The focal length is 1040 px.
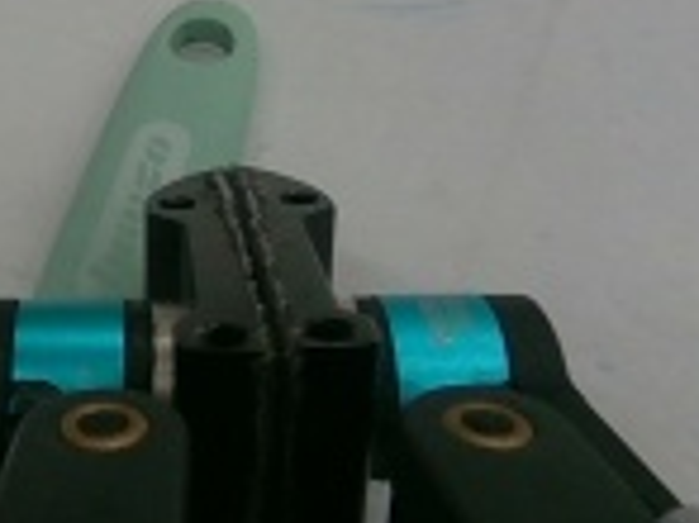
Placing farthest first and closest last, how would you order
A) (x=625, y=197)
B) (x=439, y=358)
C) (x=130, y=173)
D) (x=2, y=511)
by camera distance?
(x=625, y=197) > (x=130, y=173) > (x=439, y=358) > (x=2, y=511)

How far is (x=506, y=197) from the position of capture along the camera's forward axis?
13.0cm

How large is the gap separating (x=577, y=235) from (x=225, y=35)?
0.166ft

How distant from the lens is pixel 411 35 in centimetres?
14.2

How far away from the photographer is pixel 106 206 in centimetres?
10.7

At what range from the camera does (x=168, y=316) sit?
85 millimetres

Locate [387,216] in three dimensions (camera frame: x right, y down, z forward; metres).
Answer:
(0.004, -0.005, 0.127)

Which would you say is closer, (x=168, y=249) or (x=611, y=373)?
(x=168, y=249)

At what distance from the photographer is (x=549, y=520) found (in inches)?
2.58

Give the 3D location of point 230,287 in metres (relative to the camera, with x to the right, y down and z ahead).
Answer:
(-0.010, 0.002, 0.084)

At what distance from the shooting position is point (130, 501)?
62 millimetres

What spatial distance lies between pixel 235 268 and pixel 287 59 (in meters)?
0.058

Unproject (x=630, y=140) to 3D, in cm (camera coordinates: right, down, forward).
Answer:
(3.3, -1.5, 13.6)

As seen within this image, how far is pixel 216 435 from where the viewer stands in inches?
3.05

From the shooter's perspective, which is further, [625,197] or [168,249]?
[625,197]

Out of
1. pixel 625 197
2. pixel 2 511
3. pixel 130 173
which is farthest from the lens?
pixel 625 197

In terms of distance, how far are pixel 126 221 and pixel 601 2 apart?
7.7 centimetres

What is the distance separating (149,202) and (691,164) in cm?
7.1

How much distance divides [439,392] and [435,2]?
8.1 centimetres

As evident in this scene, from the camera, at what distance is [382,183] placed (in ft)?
0.425

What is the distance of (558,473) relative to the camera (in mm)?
70

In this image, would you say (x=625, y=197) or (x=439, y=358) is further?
(x=625, y=197)
